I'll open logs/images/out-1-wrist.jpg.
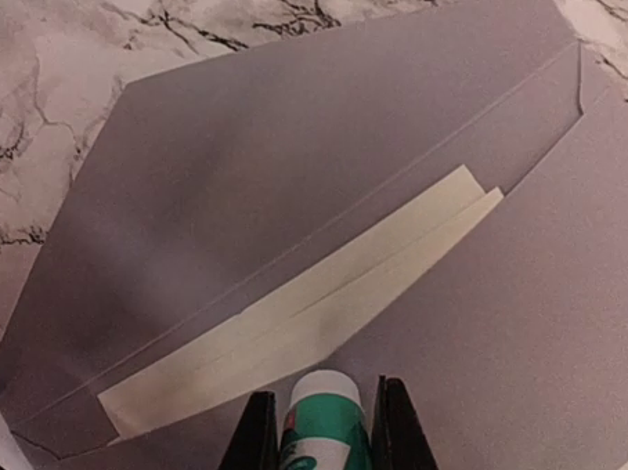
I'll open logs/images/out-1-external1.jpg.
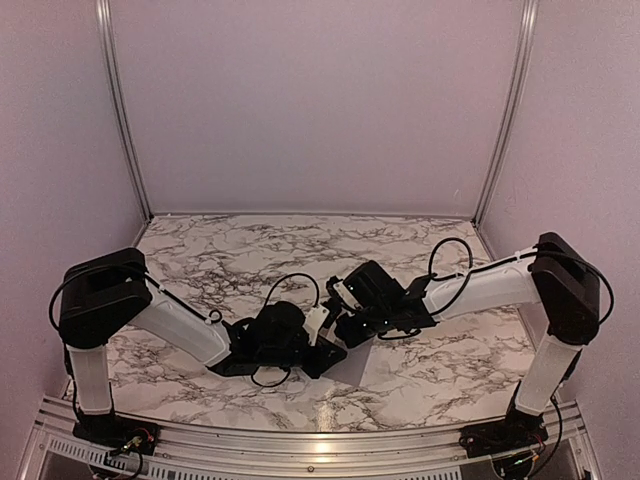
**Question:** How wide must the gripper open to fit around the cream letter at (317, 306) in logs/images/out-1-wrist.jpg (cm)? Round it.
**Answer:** 2

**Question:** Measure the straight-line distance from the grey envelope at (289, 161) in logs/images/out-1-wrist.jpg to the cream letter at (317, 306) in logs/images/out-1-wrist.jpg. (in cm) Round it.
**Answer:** 4

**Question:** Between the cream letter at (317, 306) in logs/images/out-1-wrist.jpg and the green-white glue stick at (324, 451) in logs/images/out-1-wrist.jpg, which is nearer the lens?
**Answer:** green-white glue stick

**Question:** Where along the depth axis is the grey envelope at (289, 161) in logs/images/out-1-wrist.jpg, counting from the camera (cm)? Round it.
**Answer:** 13

